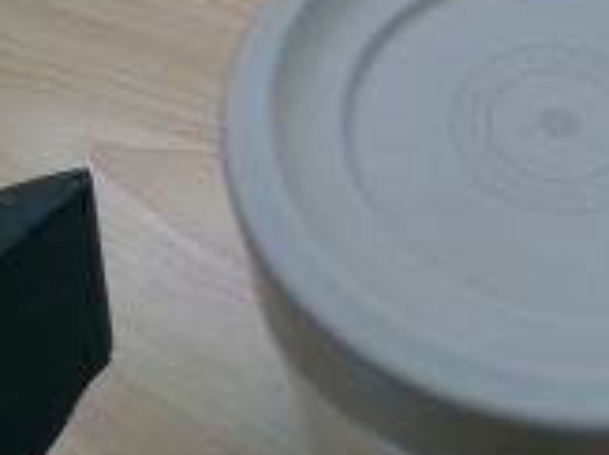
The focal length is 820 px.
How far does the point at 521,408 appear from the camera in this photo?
7.7cm

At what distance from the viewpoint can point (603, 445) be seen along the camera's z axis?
78 millimetres

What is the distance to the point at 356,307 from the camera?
3.31 inches

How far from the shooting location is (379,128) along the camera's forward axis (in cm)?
10.1

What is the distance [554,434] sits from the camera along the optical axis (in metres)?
0.078

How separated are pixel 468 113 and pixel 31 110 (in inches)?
5.75

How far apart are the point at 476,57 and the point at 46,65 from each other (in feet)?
0.494

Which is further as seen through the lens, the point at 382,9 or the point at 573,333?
the point at 382,9

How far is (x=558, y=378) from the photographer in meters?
0.079

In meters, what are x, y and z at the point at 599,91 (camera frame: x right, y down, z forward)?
(0.038, -0.017, 0.099)

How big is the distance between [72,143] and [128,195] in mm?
23

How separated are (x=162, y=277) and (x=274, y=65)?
94 millimetres

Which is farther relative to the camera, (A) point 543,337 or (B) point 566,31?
(B) point 566,31

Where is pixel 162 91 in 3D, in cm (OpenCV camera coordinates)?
(-3.6, -3.5, 21.3)

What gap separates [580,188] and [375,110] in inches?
1.08

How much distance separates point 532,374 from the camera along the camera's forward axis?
7.9cm

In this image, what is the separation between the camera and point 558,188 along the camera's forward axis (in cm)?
9.4

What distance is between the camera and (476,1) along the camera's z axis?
0.108 meters

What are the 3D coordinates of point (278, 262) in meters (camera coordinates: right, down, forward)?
(-0.002, 0.004, 0.088)
